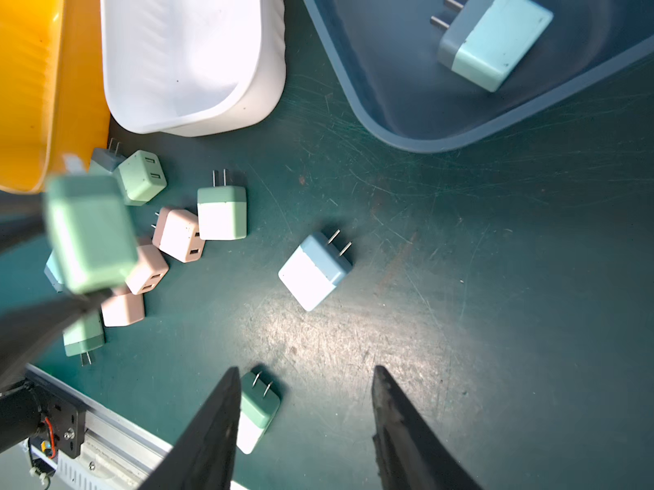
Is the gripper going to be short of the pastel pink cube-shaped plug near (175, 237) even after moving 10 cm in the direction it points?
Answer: yes
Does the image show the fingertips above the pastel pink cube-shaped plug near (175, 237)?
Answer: No.
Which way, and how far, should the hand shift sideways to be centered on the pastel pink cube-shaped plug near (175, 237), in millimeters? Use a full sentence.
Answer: Measured left/right from the fingertips, the pastel pink cube-shaped plug near (175, 237) sits 127 mm left.
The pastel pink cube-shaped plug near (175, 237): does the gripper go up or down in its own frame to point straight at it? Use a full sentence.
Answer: To aim directly at the pastel pink cube-shaped plug near (175, 237), the end effector must shift, in its own frame, down.
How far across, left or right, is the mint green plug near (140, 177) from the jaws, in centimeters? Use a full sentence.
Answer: The lateral shift required before the jaws line up with the mint green plug near (140, 177) is 17.3 cm left.
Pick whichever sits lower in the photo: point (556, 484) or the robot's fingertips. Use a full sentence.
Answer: In the photo, point (556, 484) appears lower than the robot's fingertips.
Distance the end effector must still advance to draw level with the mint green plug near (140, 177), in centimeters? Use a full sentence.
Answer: The forward distance from the fingertips along the gripper's pointing direction to the mint green plug near (140, 177) is 22.0 cm.
